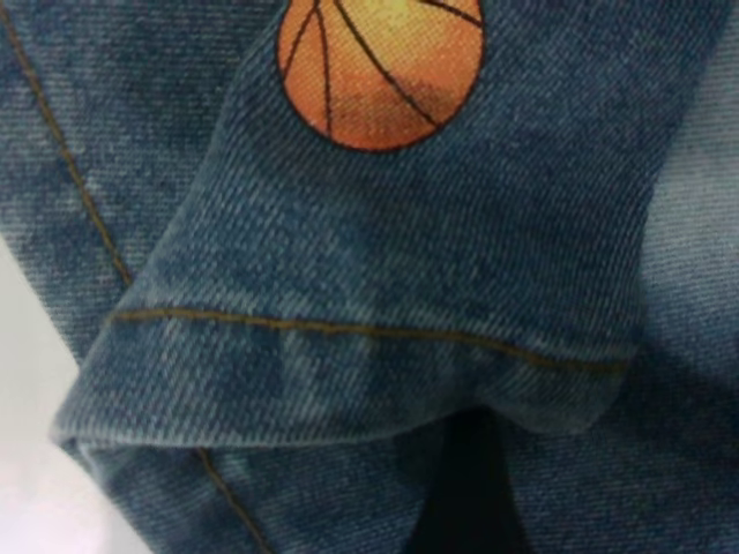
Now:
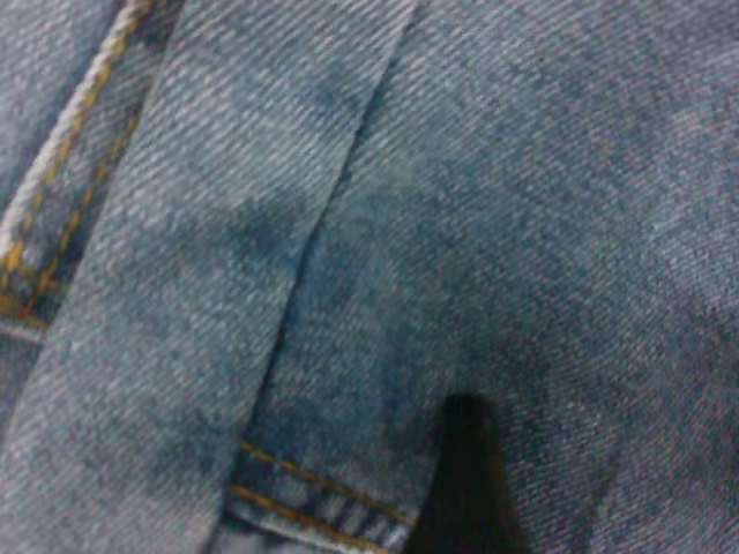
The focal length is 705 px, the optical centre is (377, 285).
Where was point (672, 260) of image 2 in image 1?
out of view
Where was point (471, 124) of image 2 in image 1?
out of view
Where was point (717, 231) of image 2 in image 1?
out of view
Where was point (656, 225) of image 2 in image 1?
out of view
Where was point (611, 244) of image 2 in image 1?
out of view
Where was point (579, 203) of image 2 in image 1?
out of view
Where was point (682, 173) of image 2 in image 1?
out of view
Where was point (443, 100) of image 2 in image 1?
out of view
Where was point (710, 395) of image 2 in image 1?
out of view
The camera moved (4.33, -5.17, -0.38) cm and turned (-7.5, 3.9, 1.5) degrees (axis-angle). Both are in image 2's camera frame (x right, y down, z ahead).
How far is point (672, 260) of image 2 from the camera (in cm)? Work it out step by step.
Same point in image 1: out of view, so can't triangulate
Depth ≈ 12.8 cm
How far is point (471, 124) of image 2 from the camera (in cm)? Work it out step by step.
Same point in image 1: out of view, so can't triangulate
Depth ≈ 12.1 cm
